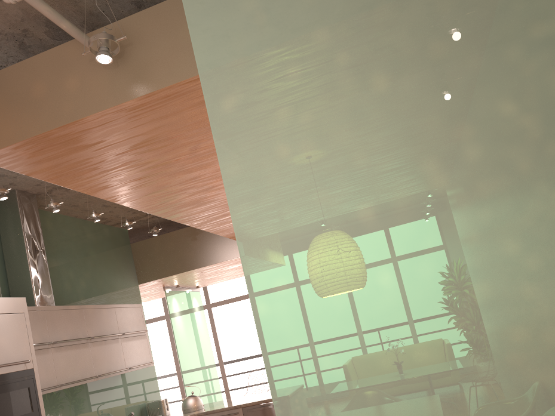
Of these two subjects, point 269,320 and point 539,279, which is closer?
point 539,279

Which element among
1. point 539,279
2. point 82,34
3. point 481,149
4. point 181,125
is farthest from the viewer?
point 181,125

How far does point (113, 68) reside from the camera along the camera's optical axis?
2541 mm

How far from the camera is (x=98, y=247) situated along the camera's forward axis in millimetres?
6371

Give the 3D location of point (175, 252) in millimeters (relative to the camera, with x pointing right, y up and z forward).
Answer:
(-1357, -587, 6958)

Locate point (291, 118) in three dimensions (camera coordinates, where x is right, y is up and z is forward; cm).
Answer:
(3, 19, 114)

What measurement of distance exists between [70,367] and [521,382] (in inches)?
177

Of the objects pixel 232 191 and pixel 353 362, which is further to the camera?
pixel 232 191

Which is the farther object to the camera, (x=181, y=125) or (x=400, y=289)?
(x=181, y=125)

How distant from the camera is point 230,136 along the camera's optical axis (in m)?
1.17

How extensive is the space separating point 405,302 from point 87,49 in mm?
2172

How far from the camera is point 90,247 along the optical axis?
20.4 ft

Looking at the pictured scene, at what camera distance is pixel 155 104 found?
2.58m

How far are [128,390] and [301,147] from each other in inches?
225

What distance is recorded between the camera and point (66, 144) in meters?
2.77

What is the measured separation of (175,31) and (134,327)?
13.7 feet

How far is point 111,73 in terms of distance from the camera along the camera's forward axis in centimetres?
254

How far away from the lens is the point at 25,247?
4709 millimetres

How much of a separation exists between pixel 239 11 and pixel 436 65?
447 millimetres

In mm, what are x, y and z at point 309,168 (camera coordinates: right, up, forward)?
(66, 82, 1116)

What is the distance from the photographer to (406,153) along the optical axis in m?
1.07

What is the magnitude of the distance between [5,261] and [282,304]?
4441mm

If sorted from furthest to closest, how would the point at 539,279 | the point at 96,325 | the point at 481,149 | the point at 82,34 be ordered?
the point at 96,325
the point at 82,34
the point at 481,149
the point at 539,279
